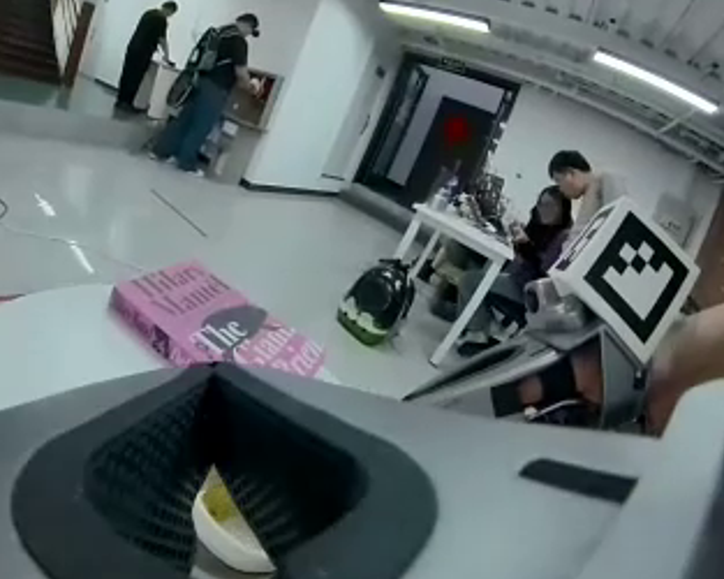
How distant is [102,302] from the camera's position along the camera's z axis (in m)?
0.334

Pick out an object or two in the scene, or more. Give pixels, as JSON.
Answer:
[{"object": "cup", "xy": [230, 524]}]

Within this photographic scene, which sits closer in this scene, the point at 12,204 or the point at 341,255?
the point at 12,204

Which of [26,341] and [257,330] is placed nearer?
[26,341]

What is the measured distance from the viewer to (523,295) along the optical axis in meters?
2.314

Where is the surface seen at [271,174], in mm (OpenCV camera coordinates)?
(-973, -1295, 3766)

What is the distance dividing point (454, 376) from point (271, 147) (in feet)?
12.178

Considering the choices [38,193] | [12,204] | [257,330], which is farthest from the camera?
[38,193]

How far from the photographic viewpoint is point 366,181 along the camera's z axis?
19.213ft

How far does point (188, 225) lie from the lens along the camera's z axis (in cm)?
209.9

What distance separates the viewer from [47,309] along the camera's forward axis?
0.897ft

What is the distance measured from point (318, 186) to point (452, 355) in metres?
3.250

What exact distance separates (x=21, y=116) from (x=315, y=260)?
2.851 meters

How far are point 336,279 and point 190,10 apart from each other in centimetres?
392.1

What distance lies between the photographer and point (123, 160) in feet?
8.098

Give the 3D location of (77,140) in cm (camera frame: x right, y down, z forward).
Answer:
(-256.5, -132.4, 226.0)

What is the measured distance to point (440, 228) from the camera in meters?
2.056

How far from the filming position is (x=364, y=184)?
5.859m
